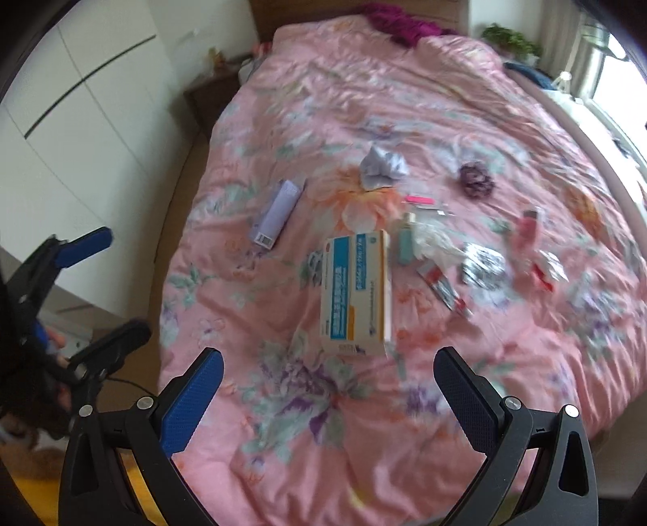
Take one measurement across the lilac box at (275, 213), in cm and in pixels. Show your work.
Actual span ≈ 12.1 cm
Opposite edges: (258, 245), (294, 181)
Span in the image = √((294 − 258)² + (245 − 181)²) = 73 px
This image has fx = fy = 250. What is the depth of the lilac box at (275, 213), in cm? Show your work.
Depth = focal length × actual span ÷ span in the image = 250 × 12.1 ÷ 73 = 41.4 cm
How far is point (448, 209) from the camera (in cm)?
33.5
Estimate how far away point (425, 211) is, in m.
0.323
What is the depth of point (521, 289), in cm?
31.3
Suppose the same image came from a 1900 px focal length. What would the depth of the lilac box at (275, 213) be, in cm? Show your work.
Depth = focal length × actual span ÷ span in the image = 1900 × 12.1 ÷ 73 = 314.9 cm
